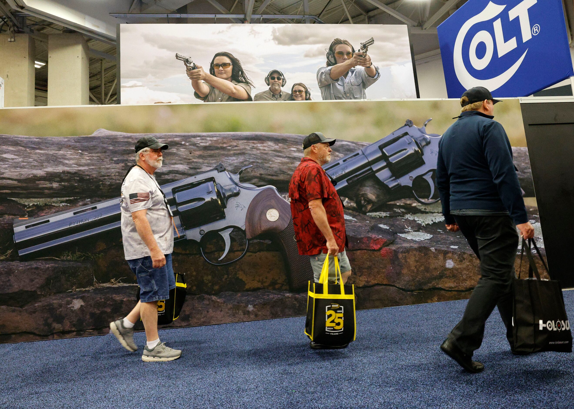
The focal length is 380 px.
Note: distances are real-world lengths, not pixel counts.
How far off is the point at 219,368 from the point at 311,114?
2.14 meters

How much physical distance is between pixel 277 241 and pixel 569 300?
84.2 inches

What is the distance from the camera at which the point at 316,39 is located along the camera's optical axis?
539 cm

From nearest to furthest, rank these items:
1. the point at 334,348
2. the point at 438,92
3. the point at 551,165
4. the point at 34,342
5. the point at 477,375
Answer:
the point at 477,375 < the point at 334,348 < the point at 34,342 < the point at 551,165 < the point at 438,92

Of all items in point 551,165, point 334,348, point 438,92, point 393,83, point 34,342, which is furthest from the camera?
point 438,92

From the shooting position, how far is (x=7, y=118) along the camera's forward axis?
2.92 meters

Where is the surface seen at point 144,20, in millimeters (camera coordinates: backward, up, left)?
(-7156, 3424, 2653)

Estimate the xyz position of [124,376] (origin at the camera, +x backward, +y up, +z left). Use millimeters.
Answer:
(-1815, -812, 768)

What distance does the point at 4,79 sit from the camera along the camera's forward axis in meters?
6.97

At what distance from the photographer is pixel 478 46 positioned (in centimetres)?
365

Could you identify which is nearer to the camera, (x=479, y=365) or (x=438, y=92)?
(x=479, y=365)

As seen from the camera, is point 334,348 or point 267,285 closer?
point 334,348

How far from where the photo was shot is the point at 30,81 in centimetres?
697

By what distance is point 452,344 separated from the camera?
154cm

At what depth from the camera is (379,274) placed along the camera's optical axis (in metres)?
3.07

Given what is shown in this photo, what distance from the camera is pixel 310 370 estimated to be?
175cm

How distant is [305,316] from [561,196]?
2.45 metres

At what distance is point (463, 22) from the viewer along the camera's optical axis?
3.83 meters

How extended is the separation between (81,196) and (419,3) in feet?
28.8

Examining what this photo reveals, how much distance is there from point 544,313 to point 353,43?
481 cm

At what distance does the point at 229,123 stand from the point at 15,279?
194 centimetres

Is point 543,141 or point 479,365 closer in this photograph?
point 479,365

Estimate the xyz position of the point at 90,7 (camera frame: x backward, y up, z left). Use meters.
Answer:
(-6.49, 3.33, 3.33)
